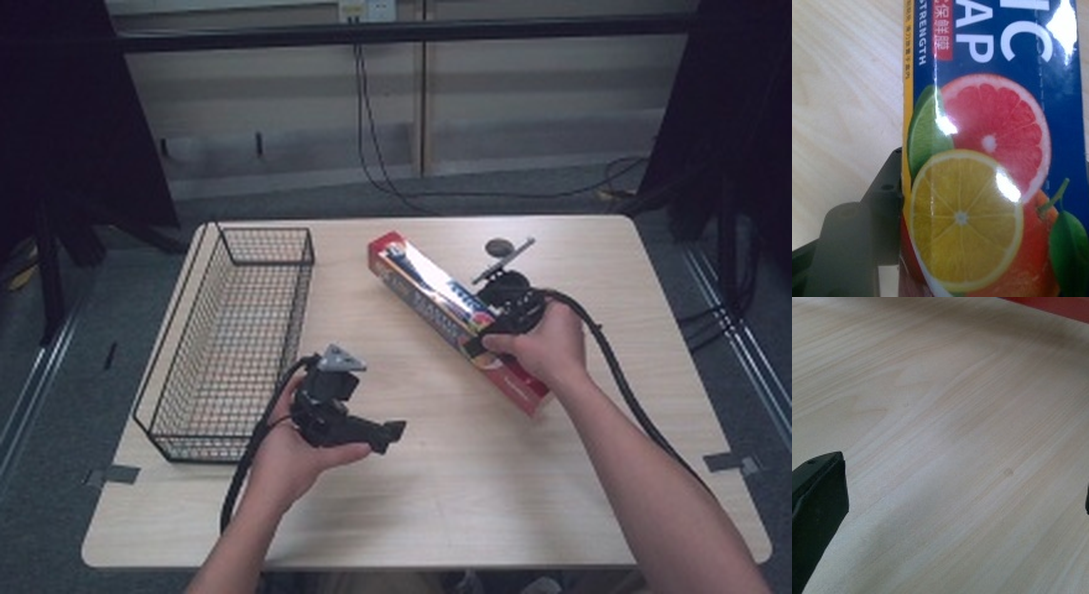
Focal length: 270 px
(1) What is the depth value of the spot at (x=868, y=43)? (Unit: inches) A rough figure will do.
Solution: 7 inches.
(2) What is the depth value of the long box at (x=993, y=154)? (Unit: inches) A rough figure will do.
Solution: 2 inches.
(3) What is the depth value of the spot at (x=1057, y=265)? (Unit: inches) A rough figure will do.
Solution: 2 inches.
(4) What is the depth value of the spot at (x=848, y=113)? (Unit: inches) A rough figure will do.
Solution: 7 inches.
(5) What is the depth value of the spot at (x=1057, y=81)? (Unit: inches) A rough figure will do.
Solution: 2 inches.
(6) What is the depth value of the spot at (x=1067, y=85)? (Unit: inches) A rough figure will do.
Solution: 2 inches.
